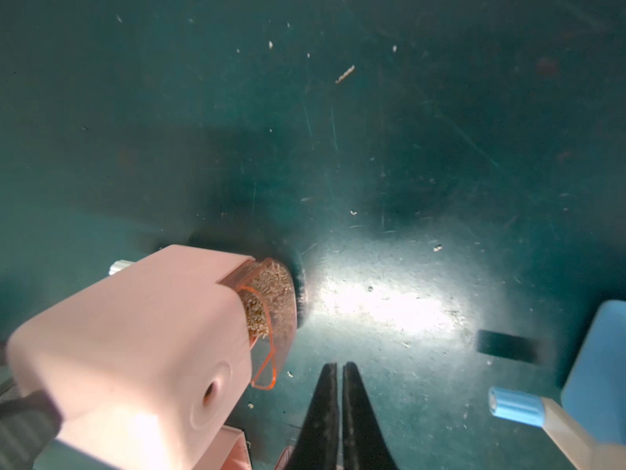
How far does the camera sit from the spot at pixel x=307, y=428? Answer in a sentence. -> In camera coordinates, the spot at pixel x=307, y=428 has a depth of 6.9 centimeters.
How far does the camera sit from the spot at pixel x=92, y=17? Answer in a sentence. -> In camera coordinates, the spot at pixel x=92, y=17 has a depth of 13.8 centimeters.
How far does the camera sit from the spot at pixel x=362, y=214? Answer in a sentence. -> In camera coordinates, the spot at pixel x=362, y=214 has a depth of 12.5 centimeters.
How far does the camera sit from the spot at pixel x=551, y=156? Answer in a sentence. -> In camera coordinates, the spot at pixel x=551, y=156 has a depth of 9.3 centimeters.
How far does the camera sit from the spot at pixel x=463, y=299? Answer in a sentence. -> In camera coordinates, the spot at pixel x=463, y=299 has a depth of 12.2 centimeters.
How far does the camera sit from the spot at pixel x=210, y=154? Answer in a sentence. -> In camera coordinates, the spot at pixel x=210, y=154 has a depth of 14.1 centimeters.
